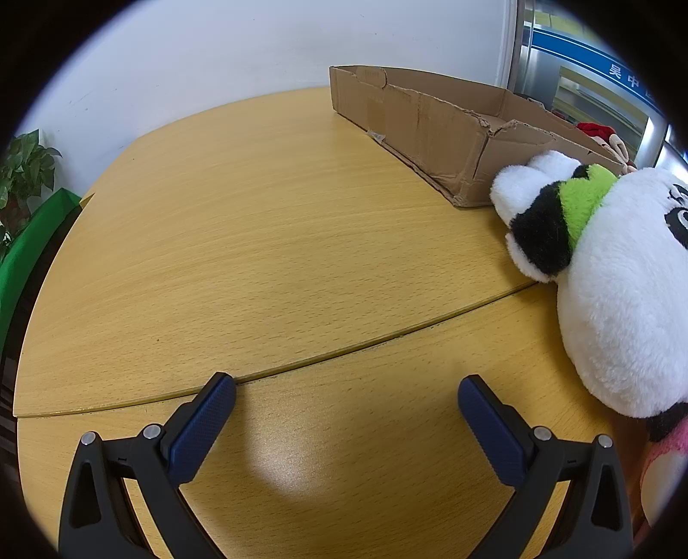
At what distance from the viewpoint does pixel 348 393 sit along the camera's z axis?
4.75 inches

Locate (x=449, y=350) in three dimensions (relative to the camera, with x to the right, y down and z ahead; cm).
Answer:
(5.6, 3.0, 13.3)

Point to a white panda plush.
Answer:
[624,301]

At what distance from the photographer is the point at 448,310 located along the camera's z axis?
0.15 meters

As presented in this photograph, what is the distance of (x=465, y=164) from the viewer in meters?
0.18

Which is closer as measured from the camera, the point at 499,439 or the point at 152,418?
the point at 499,439

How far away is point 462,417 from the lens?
0.11 metres

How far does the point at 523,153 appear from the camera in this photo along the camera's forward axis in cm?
15.6

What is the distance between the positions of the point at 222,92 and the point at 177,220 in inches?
20.44

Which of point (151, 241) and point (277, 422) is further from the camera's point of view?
point (151, 241)

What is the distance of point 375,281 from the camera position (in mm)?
159

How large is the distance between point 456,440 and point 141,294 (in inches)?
8.68

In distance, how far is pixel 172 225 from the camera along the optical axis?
0.20 metres

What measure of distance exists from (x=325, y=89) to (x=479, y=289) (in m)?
0.64

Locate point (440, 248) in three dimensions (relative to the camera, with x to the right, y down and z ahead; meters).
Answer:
(0.068, -0.033, 0.176)

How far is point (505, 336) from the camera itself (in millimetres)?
136

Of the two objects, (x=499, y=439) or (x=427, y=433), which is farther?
(x=427, y=433)

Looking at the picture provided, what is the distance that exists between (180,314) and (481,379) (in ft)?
0.56
